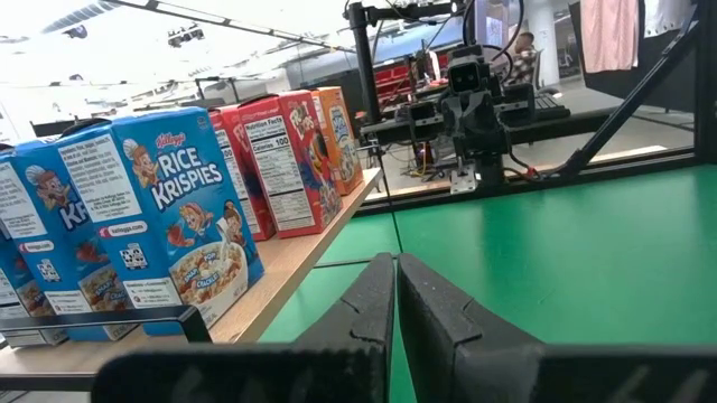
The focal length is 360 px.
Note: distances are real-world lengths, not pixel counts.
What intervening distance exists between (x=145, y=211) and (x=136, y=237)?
1.7cm

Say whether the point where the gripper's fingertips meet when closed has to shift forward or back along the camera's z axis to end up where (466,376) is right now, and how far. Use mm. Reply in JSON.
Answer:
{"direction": "back", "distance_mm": 57}

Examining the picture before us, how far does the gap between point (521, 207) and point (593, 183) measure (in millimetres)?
155

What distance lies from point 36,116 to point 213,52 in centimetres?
217.4

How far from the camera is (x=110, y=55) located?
443.8cm

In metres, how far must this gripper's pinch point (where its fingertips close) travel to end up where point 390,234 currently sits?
0.57

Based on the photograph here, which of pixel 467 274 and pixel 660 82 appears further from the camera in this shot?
pixel 660 82

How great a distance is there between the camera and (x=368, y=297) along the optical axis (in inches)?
2.98

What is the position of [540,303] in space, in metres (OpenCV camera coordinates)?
(0.193, 0.107, 0.388)

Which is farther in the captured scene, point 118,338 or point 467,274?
point 467,274

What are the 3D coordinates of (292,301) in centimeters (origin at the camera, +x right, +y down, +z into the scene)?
(-10.1, 14.2, 53.2)

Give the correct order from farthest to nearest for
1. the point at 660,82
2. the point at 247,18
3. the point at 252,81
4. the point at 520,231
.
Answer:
the point at 252,81
the point at 247,18
the point at 660,82
the point at 520,231

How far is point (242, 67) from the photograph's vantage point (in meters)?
4.95

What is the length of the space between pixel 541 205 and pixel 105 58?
546.2 cm

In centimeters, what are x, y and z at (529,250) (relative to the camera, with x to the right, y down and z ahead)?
(23.3, 6.3, 50.3)

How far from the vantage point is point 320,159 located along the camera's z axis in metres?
0.34

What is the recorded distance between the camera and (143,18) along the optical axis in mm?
4428

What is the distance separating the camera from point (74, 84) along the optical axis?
4.38 m

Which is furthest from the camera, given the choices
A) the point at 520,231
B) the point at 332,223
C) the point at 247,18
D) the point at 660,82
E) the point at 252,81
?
the point at 252,81

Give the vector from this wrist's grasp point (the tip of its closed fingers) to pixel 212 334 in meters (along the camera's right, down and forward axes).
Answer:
(-0.093, 0.052, 0.090)

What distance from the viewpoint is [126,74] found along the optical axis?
4.57m

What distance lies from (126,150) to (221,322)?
0.346 ft

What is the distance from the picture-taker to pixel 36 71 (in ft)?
13.71

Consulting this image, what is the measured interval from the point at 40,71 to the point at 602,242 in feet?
18.87

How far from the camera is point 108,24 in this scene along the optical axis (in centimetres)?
433.0

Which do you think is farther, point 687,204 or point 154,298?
point 687,204

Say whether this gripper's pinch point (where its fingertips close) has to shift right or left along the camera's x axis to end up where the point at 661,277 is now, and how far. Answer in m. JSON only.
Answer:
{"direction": "right", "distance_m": 0.310}
